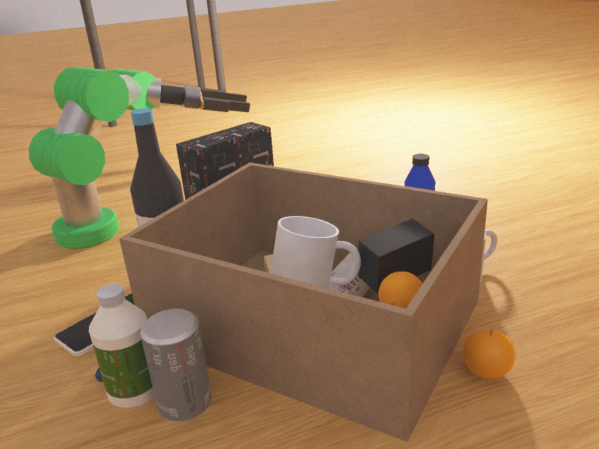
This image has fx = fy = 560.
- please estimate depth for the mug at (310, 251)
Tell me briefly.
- Roughly 28.2in.
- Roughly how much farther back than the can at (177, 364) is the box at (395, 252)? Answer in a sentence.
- Depth difference is 3.9in.
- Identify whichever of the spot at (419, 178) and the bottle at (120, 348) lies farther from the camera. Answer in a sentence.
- The spot at (419, 178), it's more distant.
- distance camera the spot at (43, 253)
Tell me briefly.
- Approximately 42.3in.
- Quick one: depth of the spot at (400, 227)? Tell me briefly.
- Around 30.0in.
